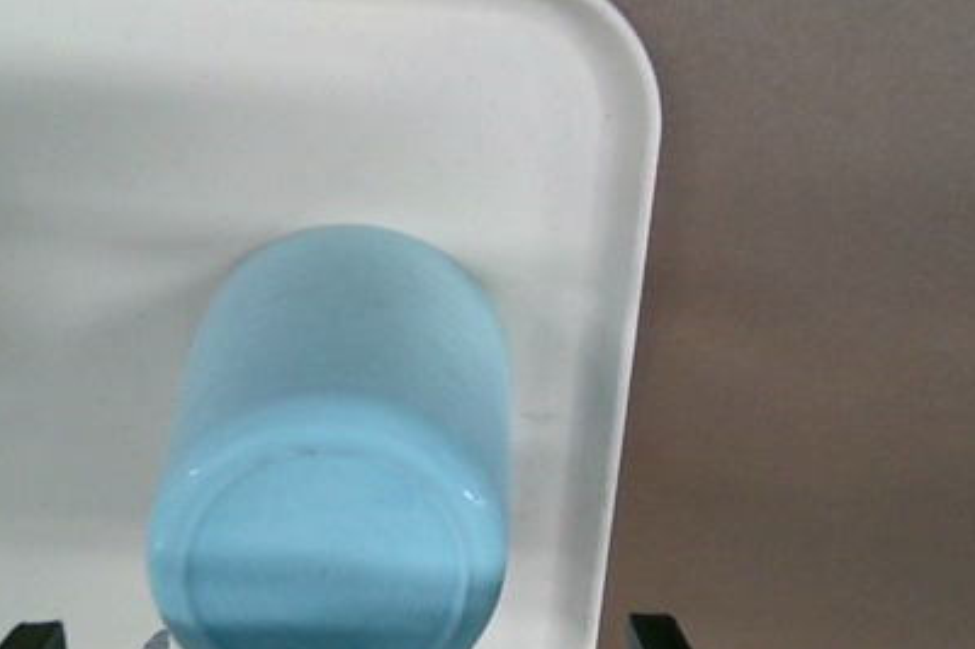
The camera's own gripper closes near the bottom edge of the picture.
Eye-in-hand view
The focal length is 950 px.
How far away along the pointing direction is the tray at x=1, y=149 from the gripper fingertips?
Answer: about 49 millimeters
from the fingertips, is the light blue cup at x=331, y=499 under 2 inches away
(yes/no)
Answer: yes
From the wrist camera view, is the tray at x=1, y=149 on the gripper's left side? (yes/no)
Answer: yes
